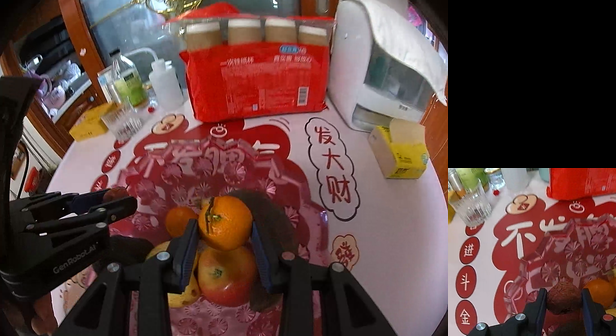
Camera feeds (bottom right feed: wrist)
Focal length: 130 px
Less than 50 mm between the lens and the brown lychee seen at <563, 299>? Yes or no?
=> no
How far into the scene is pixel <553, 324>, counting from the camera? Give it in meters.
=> 0.155 m
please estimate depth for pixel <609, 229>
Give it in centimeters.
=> 16.5 cm
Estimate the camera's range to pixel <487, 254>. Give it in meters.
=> 0.250 m
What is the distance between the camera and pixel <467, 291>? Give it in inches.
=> 8.7 in
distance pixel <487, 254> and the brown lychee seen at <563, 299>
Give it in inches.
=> 7.5 in
